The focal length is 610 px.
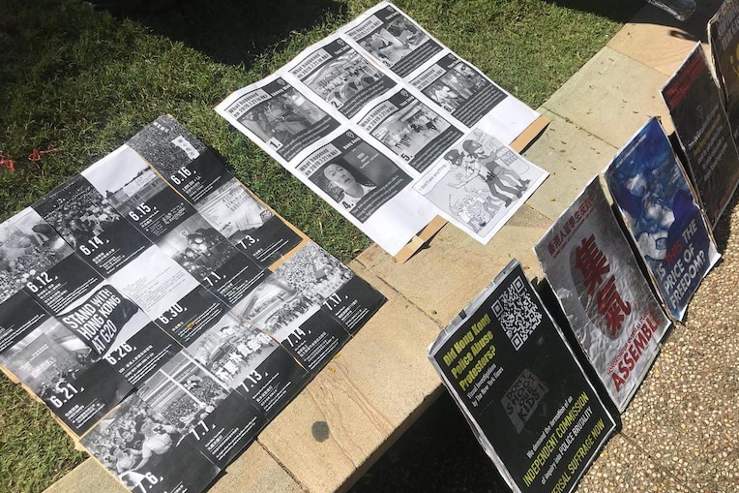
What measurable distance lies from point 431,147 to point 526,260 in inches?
30.7

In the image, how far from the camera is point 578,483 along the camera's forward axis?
2.58 metres

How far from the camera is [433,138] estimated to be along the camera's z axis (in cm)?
320

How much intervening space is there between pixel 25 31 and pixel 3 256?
1.32m

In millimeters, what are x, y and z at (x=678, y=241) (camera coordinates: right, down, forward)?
(1525, -23, 3042)

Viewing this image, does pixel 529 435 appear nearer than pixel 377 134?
Yes

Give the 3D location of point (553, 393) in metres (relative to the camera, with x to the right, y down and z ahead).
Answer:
(0.75, 0.60, 2.50)

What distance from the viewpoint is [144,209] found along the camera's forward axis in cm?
264

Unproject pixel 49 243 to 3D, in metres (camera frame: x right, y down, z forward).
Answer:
(-1.32, -0.01, 2.47)

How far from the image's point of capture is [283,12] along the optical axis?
3.51 m

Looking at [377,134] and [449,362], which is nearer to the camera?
[449,362]

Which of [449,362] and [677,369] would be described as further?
[677,369]

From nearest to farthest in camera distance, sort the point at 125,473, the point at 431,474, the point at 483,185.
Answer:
the point at 125,473, the point at 431,474, the point at 483,185

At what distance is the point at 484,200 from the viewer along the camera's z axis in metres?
3.00

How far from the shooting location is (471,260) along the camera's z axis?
2808mm

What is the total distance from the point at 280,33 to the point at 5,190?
5.43 ft

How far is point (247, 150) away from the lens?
2.95 metres

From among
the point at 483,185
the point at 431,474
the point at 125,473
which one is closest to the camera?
the point at 125,473

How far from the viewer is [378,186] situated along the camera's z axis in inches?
117

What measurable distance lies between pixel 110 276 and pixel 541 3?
3120mm

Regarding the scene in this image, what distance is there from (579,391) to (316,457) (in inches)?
45.7

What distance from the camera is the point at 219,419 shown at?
2.24 metres

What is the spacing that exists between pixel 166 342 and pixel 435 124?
1771 mm
